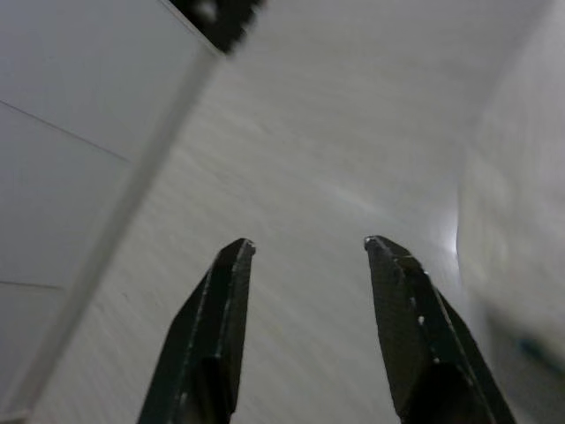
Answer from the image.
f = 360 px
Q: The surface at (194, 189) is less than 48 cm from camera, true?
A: no
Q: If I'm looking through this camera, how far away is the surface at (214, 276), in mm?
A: 84 mm
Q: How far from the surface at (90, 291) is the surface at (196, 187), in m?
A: 0.408 m
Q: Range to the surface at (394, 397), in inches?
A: 3.2 in
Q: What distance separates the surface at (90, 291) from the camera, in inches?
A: 37.7 in
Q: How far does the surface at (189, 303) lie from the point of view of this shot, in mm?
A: 79 mm
